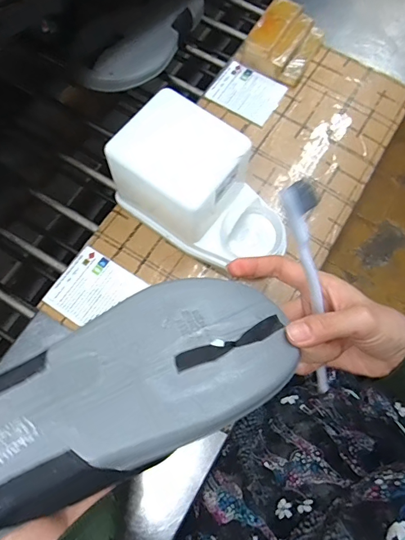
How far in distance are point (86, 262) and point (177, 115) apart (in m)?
0.183

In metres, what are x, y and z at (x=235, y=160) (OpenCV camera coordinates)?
(0.031, -0.103, 0.376)

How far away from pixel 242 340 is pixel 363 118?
1.301 feet

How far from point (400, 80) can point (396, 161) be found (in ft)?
3.617

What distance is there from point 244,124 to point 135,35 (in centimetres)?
18.9

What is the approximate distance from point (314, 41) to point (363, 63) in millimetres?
75

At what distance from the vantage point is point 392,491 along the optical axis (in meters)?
0.239

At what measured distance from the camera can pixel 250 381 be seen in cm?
24.6

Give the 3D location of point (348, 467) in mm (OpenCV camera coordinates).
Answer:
(141, 191, 389)

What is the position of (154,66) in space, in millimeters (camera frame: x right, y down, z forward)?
(-62, -262, 518)

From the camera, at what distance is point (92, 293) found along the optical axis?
428mm

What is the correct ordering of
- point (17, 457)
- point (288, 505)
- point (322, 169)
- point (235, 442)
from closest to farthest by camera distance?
point (17, 457)
point (288, 505)
point (235, 442)
point (322, 169)

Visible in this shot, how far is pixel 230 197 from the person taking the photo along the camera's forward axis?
419 mm

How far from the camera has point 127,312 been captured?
0.262m

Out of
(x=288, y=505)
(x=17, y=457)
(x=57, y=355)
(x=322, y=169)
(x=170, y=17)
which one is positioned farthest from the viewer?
(x=170, y=17)

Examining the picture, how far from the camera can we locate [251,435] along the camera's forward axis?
435mm

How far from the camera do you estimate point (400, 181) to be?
1423 mm

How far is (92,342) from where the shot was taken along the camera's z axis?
0.250 meters

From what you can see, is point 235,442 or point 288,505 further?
point 235,442

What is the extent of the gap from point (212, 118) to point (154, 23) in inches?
10.53

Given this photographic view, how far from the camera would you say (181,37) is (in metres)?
0.567

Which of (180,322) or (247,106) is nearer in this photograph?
(180,322)

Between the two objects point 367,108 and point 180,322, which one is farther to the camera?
point 367,108
